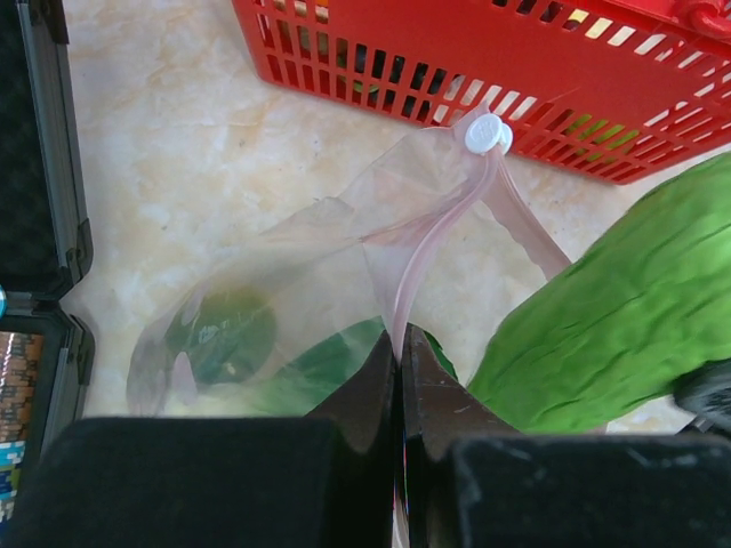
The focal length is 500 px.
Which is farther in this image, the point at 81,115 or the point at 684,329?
the point at 81,115

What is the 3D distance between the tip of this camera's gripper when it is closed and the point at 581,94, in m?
0.297

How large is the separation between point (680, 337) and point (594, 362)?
0.071 ft

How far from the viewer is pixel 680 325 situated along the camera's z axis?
0.105 meters

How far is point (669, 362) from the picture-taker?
0.110 meters

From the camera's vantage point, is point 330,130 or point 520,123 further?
point 330,130

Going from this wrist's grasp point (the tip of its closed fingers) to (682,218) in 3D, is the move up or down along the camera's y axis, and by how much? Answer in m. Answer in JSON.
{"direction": "up", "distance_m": 0.031}

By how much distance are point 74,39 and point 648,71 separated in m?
0.474

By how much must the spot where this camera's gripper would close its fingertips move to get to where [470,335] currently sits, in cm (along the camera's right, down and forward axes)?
(8.3, 3.6, 29.1)

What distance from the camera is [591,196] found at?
1.602ft

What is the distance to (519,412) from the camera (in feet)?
0.471

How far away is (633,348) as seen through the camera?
0.113 metres

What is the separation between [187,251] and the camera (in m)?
0.425

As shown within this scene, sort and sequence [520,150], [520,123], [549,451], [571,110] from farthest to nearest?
[520,150] → [520,123] → [571,110] → [549,451]

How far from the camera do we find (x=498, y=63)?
345mm

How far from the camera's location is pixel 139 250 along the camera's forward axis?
421mm

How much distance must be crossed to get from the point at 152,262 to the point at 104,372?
0.307 feet

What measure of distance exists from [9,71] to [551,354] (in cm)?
34.1

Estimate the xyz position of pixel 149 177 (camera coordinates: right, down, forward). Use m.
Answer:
(-0.184, -0.083, 0.436)

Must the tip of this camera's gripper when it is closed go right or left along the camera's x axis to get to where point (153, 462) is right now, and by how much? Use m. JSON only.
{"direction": "left", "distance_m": 0.025}

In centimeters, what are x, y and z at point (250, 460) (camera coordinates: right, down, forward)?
(-0.7, 1.2, 3.3)

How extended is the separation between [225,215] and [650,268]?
0.382 metres

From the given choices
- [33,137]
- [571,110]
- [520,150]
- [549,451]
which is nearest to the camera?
[549,451]

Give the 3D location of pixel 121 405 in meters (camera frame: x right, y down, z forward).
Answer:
(-0.187, 0.102, 0.392)

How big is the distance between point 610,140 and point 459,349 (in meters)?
0.223

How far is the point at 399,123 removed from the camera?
1.569 ft
